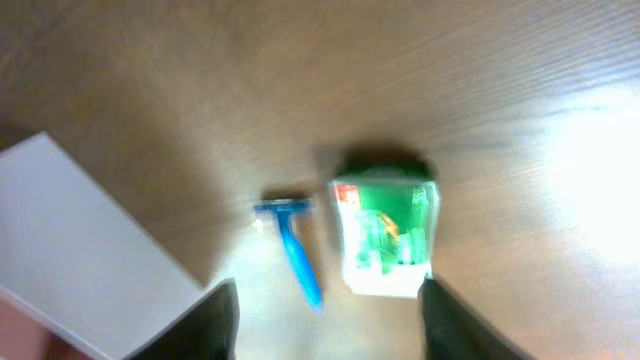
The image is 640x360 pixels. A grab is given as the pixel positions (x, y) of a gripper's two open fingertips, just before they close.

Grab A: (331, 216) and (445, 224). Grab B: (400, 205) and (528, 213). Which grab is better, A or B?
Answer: A

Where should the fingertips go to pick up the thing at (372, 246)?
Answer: [[330, 220], [444, 223]]

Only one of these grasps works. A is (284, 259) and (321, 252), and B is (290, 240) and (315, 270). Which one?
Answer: A

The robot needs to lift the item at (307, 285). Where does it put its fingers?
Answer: [[283, 258], [323, 252]]

